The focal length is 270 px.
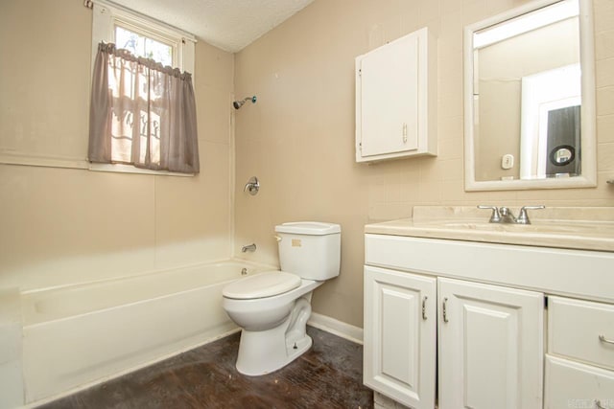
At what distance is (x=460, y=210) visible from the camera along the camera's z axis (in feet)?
4.44

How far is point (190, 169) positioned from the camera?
2.36 meters

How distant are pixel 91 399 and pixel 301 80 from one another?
7.46 ft

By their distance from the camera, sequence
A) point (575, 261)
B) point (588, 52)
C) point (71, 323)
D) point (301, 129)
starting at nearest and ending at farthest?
point (575, 261)
point (588, 52)
point (71, 323)
point (301, 129)

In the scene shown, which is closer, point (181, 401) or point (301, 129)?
point (181, 401)

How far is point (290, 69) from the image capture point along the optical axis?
220cm

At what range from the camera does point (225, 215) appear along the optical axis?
2678 mm

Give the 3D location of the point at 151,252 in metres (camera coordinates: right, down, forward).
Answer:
(-1.26, 0.39, 2.18)

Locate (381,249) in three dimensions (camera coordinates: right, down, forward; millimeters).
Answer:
(311, 189, 1134)

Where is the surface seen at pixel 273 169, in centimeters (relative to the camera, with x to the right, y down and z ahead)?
(-28, -30, 233)

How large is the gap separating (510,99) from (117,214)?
8.38ft

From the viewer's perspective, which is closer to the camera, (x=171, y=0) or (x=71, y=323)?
(x=71, y=323)

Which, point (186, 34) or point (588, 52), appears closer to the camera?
point (588, 52)

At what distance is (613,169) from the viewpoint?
104 cm

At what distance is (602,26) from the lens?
41.5 inches

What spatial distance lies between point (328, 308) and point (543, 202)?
4.50ft

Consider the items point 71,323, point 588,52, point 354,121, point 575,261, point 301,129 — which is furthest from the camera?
point 301,129

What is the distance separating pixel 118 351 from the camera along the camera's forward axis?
146cm

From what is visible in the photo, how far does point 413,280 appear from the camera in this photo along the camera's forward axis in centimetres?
104

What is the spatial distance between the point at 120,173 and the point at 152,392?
4.91 ft

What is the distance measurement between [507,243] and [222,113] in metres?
2.53

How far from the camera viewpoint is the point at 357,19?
177 cm

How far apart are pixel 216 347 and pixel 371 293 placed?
3.80 feet
